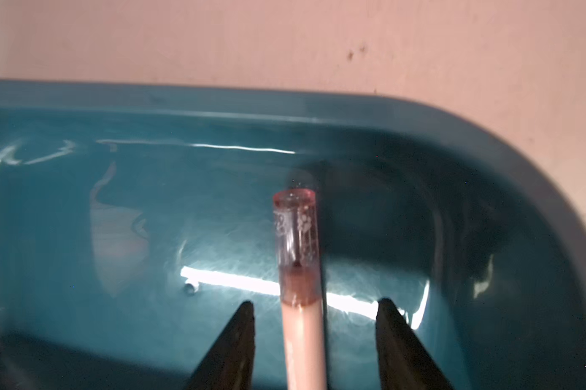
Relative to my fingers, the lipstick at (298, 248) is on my left.
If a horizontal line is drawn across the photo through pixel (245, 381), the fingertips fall above it.
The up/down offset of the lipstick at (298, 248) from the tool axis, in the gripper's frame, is 3 millimetres up.
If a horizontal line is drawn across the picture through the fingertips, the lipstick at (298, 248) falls above it.
